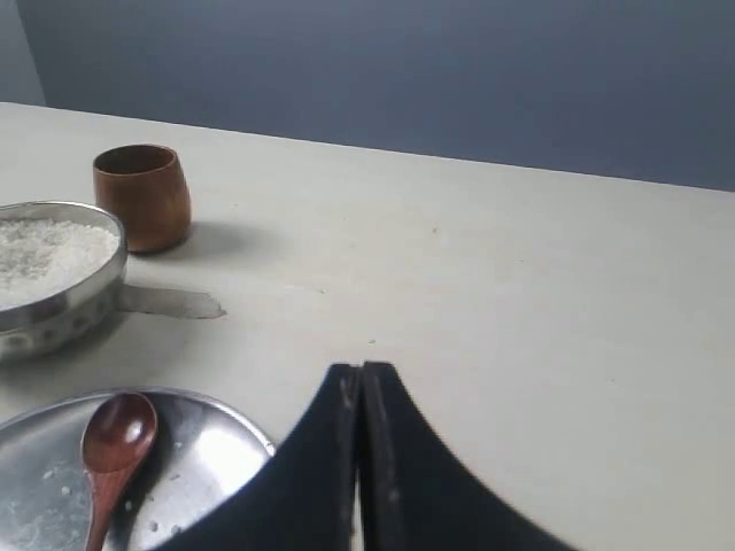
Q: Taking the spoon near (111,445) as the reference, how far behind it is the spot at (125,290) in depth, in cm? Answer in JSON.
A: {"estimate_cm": 13.5}
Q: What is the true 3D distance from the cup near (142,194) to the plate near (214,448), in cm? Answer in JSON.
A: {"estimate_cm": 22.5}
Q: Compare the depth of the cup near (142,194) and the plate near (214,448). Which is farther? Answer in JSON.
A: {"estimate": "cup"}
